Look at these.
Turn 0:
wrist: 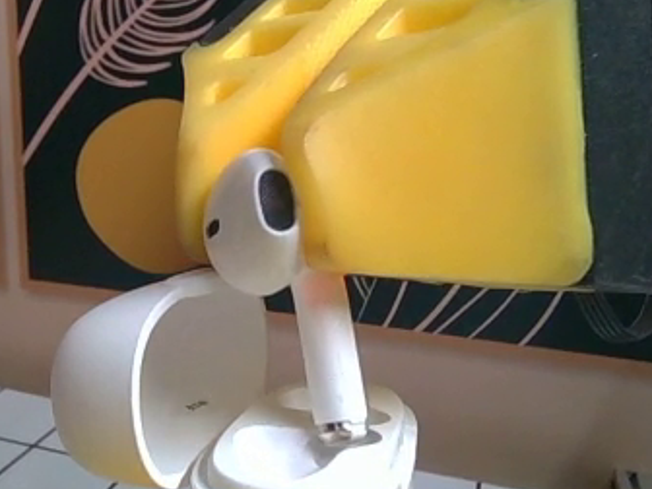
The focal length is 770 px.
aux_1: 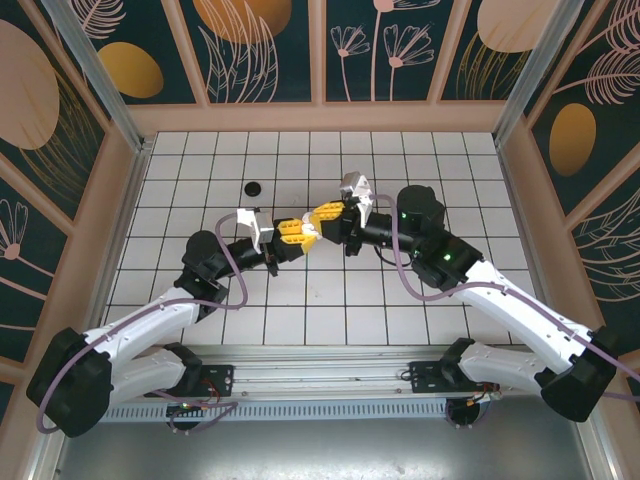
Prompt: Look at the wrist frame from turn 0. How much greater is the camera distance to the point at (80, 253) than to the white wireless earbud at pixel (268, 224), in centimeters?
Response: The point at (80, 253) sits 73.4cm further back.

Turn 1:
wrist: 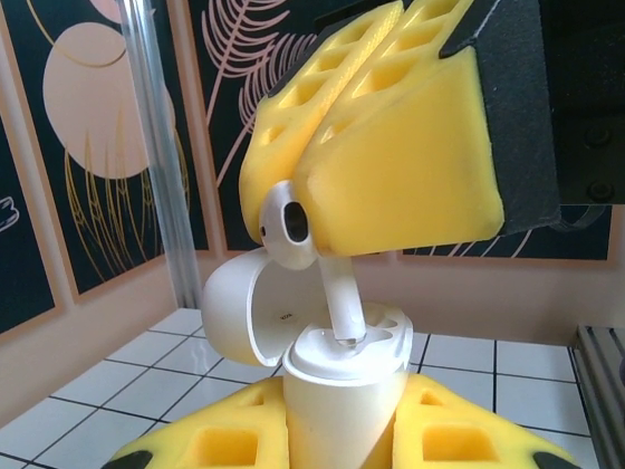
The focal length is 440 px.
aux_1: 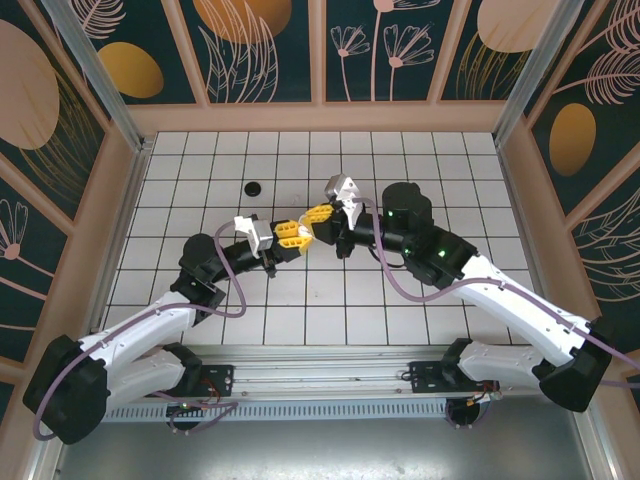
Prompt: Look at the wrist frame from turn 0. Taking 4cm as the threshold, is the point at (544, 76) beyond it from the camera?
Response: Yes

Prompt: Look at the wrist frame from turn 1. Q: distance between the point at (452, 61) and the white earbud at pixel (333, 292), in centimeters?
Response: 4.2cm or so.

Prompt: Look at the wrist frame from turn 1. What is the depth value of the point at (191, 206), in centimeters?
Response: Depth: 88.4cm.

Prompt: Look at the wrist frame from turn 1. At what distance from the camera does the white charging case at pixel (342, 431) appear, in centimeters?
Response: The white charging case at pixel (342, 431) sits about 7.1cm away.

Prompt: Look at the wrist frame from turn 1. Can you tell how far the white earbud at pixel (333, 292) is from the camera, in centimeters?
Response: It's roughly 7.7cm from the lens.

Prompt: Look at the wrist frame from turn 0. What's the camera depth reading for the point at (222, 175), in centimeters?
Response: The camera is 8.3cm from the point at (222, 175).

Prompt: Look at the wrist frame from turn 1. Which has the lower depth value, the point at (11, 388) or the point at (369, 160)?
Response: It's the point at (369, 160).

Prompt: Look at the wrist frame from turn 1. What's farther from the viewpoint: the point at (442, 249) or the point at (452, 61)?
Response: The point at (442, 249) is deeper.

